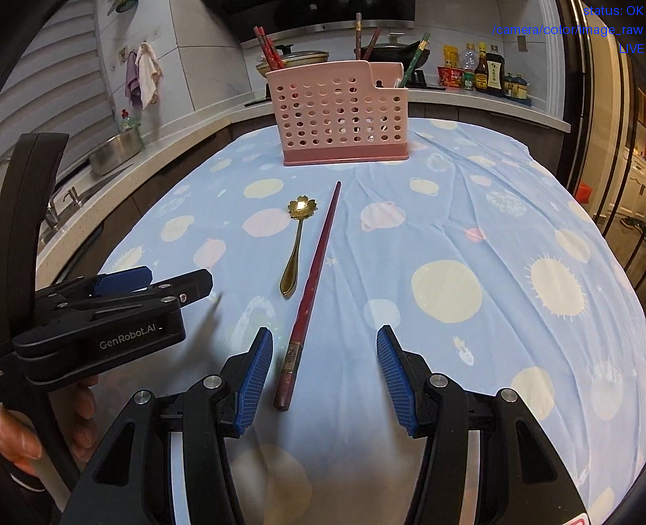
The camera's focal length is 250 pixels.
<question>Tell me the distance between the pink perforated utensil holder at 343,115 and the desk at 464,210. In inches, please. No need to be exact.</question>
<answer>8</answer>
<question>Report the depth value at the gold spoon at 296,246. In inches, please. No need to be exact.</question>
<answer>8</answer>
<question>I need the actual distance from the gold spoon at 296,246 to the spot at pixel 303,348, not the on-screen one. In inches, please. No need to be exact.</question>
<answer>4</answer>
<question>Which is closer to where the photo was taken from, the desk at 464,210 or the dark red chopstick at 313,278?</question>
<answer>dark red chopstick</answer>
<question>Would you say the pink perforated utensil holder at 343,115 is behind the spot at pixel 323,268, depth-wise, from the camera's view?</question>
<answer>Yes</answer>
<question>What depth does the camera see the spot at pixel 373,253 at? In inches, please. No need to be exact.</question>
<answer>7</answer>
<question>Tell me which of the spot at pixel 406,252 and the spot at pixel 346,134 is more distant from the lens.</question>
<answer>spot at pixel 346,134</answer>
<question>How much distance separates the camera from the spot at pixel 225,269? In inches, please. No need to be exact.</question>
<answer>8</answer>
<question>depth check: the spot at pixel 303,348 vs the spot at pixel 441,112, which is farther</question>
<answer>spot at pixel 441,112</answer>
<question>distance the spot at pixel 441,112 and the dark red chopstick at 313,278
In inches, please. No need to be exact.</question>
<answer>31</answer>
